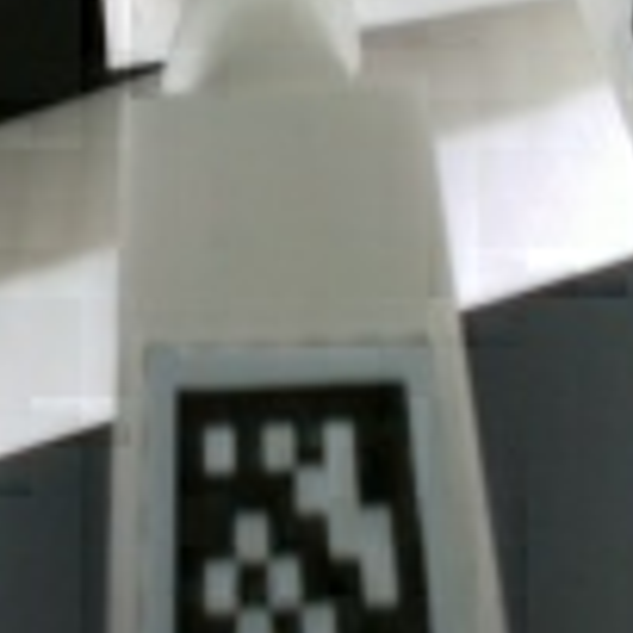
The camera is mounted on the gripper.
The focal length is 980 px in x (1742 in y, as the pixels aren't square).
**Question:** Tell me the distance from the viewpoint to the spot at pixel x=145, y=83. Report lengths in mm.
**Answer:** I'd estimate 183 millimetres.

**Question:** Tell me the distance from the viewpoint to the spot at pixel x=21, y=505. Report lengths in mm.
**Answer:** I'd estimate 218 millimetres.

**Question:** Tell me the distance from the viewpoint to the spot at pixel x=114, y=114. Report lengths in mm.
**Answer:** I'd estimate 180 millimetres.

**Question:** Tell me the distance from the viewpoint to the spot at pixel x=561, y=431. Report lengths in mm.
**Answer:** I'd estimate 229 millimetres.

